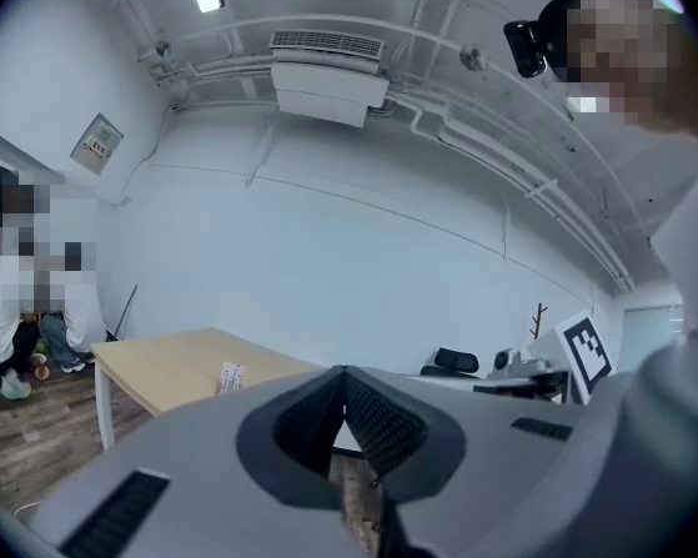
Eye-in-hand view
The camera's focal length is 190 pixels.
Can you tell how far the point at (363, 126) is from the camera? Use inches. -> Estimated at 63.0 inches.
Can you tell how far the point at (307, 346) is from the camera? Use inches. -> Estimated at 52.2 inches.
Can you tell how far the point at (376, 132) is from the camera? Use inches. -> Estimated at 63.0 inches.
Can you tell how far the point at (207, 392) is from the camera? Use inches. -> Estimated at 21.6 inches.
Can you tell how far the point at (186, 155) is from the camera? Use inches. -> Estimated at 55.0 inches.
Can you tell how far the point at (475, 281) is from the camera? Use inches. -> Estimated at 59.0 inches.
